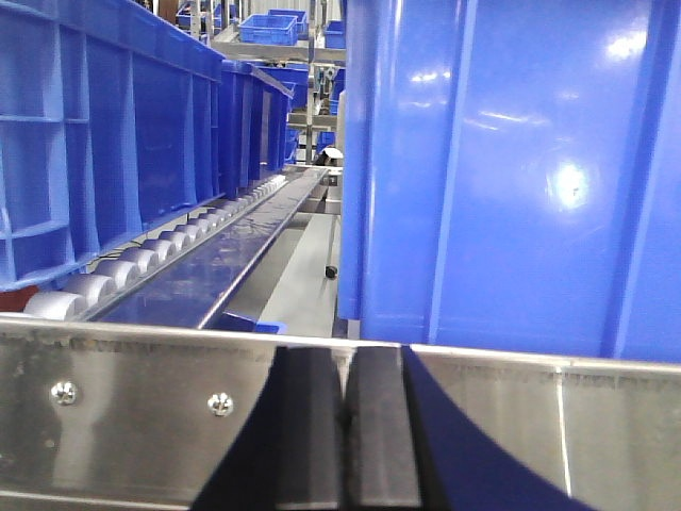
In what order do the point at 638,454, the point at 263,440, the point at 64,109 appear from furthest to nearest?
1. the point at 64,109
2. the point at 638,454
3. the point at 263,440

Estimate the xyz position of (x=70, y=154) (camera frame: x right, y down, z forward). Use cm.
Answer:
(-14.8, -4.6, 28.7)

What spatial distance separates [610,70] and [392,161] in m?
0.090

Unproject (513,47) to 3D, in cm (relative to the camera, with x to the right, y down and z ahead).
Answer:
(6.7, -7.4, 20.1)

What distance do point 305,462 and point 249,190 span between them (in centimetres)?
70.4

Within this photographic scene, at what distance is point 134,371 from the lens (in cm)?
21.1

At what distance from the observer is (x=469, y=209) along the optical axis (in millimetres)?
218

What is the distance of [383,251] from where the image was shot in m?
0.225

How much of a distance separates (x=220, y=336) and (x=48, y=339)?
6.9 cm

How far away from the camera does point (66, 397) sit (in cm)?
20.8

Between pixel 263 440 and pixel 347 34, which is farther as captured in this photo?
pixel 347 34

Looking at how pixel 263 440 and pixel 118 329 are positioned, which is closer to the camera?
pixel 263 440

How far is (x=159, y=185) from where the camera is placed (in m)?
0.437

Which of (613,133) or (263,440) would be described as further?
(613,133)

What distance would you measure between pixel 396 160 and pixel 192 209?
350 mm

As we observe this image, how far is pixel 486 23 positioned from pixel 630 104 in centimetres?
6.5

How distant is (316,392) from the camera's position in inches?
3.49

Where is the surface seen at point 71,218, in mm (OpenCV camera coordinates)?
(-152, -11, 296)

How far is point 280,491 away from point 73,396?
0.173m

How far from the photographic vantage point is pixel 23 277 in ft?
0.874

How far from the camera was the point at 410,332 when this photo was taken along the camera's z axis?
23.0 centimetres

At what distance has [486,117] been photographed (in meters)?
0.209

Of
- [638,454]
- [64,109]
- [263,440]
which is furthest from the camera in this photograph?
[64,109]
